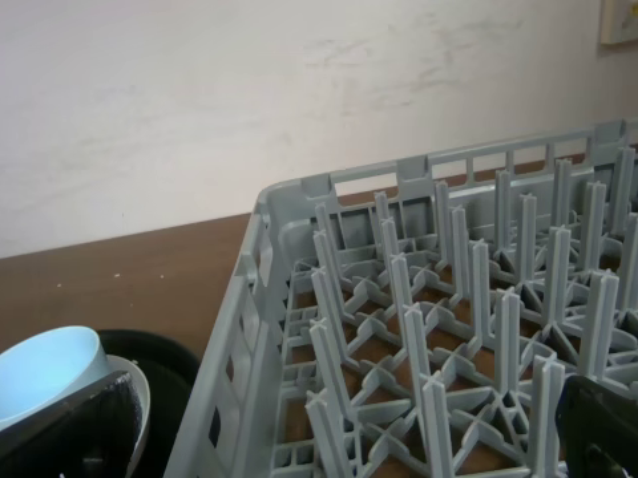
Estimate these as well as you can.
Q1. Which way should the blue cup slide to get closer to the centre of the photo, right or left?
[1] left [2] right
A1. [2] right

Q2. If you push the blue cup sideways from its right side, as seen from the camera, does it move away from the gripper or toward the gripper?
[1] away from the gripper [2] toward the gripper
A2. [1] away from the gripper

